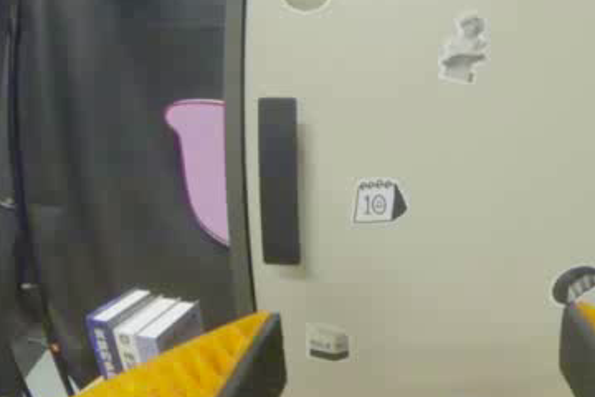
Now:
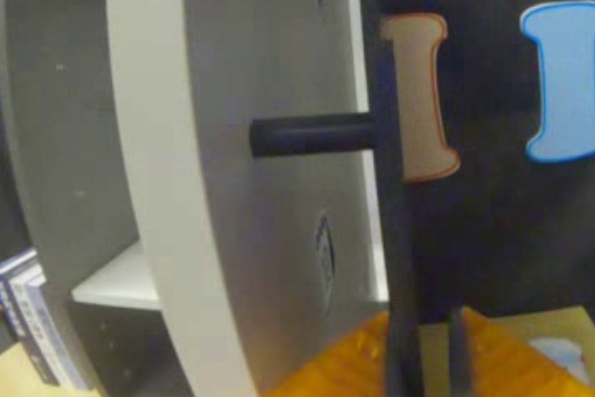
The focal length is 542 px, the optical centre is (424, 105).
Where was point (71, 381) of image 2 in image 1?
out of view
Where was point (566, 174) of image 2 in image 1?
out of view
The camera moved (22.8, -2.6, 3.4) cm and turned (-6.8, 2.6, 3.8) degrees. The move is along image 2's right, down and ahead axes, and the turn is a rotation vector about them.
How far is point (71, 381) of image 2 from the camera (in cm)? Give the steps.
In image 1: out of view, so can't triangulate
Depth: about 64.3 cm
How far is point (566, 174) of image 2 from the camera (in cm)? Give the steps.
In image 1: out of view, so can't triangulate
Depth: about 93.8 cm
